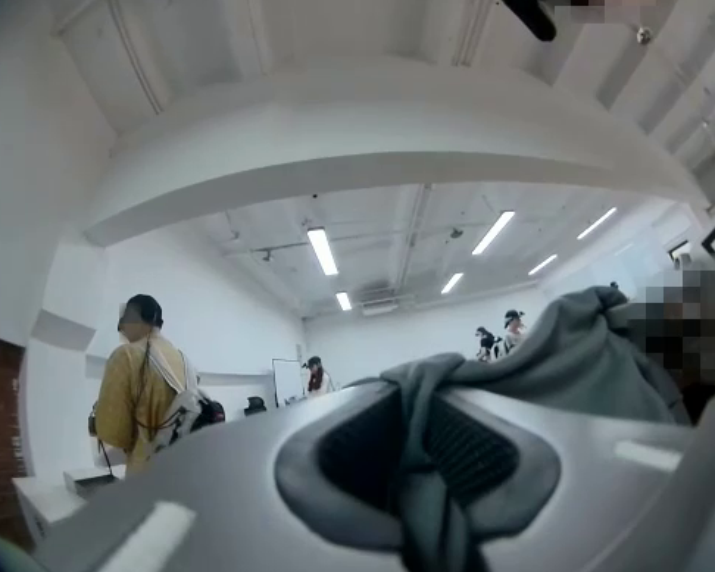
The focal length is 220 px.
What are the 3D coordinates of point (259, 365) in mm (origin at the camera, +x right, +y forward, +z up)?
(-1759, 3856, -1395)

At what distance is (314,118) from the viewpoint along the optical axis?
3.581 feet

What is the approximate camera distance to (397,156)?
0.988 metres

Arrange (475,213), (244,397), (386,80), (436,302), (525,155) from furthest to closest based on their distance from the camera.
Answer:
1. (436,302)
2. (475,213)
3. (244,397)
4. (386,80)
5. (525,155)

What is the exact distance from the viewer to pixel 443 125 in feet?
3.425

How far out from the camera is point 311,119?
42.79 inches

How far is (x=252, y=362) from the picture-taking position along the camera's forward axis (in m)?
3.634

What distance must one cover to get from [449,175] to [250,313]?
3.825m

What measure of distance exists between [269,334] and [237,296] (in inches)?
48.07

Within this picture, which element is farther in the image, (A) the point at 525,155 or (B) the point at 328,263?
(B) the point at 328,263

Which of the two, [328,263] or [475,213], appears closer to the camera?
[328,263]

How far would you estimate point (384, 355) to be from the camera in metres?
5.490

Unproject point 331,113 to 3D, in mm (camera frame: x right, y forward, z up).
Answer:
(-192, 1098, 981)

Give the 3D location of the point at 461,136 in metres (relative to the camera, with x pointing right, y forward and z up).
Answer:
(0.554, 1.009, 0.864)

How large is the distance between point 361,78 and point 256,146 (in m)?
0.951

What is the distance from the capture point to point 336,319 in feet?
19.179

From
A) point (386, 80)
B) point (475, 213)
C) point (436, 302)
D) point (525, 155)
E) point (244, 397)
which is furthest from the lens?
point (436, 302)

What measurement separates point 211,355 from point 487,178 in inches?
137.00

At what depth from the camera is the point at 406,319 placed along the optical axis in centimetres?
571.3

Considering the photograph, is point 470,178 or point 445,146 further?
point 470,178

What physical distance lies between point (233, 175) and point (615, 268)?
6976 mm

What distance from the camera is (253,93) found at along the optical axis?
124.7 centimetres

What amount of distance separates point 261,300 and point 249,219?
176.2 cm
